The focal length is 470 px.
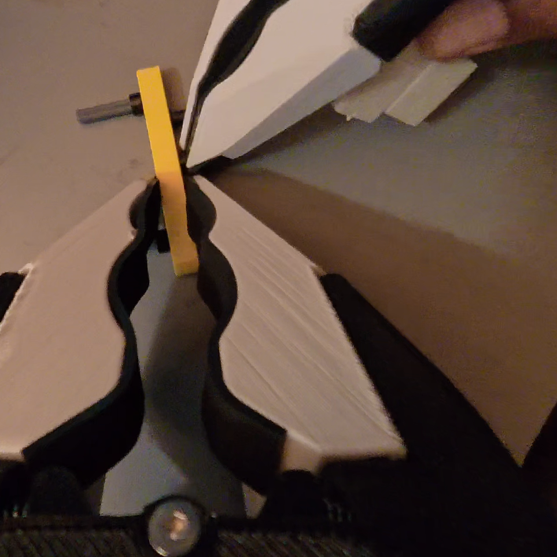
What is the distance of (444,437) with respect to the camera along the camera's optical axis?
0.07m

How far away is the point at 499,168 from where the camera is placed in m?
0.17

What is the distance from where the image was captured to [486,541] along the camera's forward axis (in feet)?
0.21

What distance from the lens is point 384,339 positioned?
89mm

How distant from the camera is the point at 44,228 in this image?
140mm

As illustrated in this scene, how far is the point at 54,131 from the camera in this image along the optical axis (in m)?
0.14

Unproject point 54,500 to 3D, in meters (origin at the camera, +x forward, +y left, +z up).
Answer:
(0.056, 0.028, -0.027)

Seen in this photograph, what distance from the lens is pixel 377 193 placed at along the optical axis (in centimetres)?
15.8

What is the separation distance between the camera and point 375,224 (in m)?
0.16

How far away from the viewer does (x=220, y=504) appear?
0.14 meters
